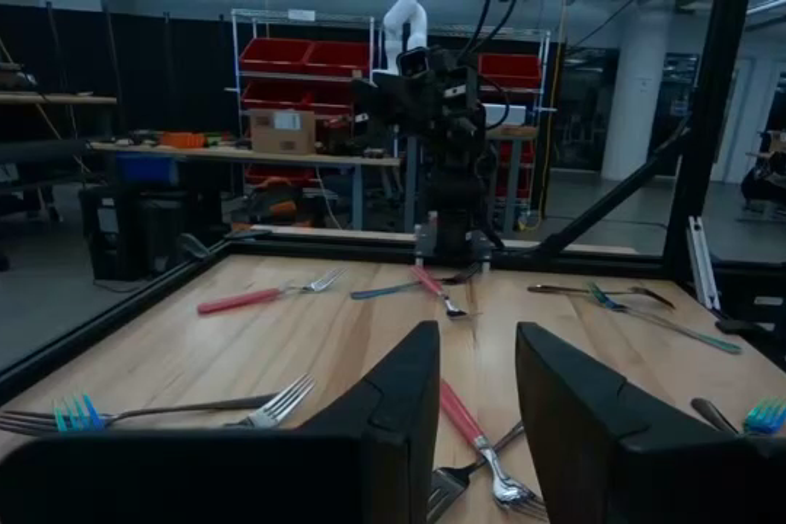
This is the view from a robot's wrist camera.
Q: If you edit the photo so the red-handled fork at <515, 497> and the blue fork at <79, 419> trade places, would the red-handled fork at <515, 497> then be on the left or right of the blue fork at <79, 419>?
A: Left.
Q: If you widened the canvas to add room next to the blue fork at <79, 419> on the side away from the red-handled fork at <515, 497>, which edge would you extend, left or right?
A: Left.
